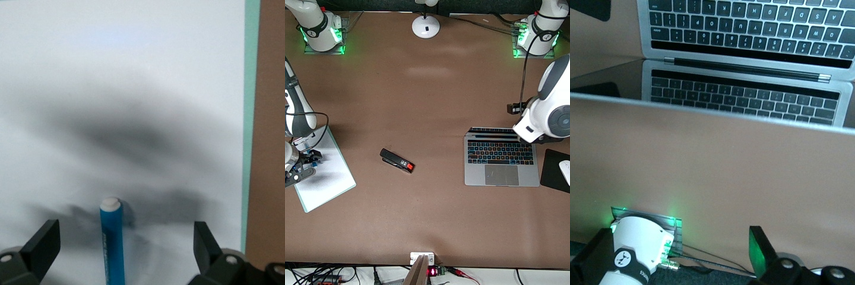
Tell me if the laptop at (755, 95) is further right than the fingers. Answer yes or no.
yes
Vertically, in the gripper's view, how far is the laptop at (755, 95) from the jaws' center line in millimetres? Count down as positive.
-109
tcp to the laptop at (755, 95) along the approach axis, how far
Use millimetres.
102
